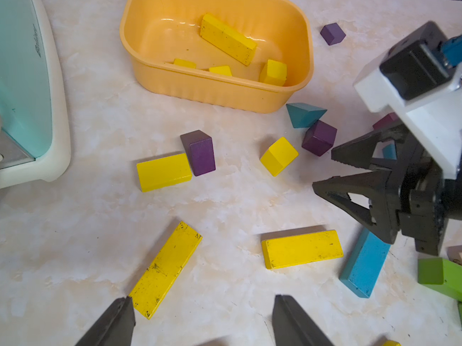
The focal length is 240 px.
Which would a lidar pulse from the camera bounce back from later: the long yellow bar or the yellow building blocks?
the yellow building blocks
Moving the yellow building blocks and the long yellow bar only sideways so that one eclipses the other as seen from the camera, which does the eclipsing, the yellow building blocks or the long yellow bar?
the long yellow bar
